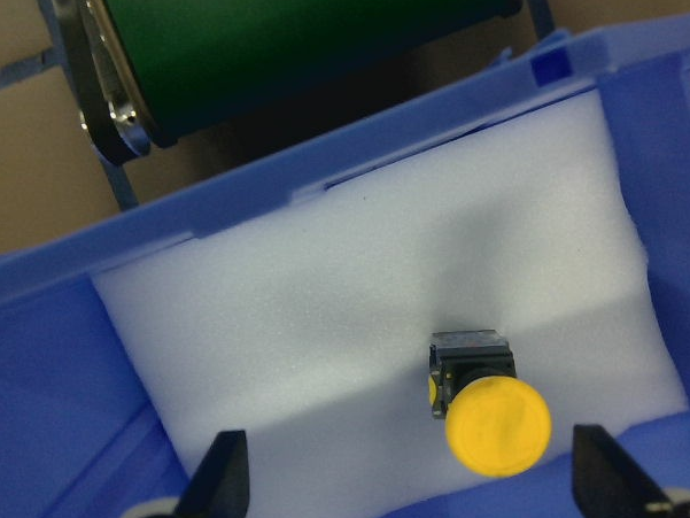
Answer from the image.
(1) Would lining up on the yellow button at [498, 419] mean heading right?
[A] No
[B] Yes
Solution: [B] Yes
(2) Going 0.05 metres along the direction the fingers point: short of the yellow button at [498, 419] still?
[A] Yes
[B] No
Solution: [B] No
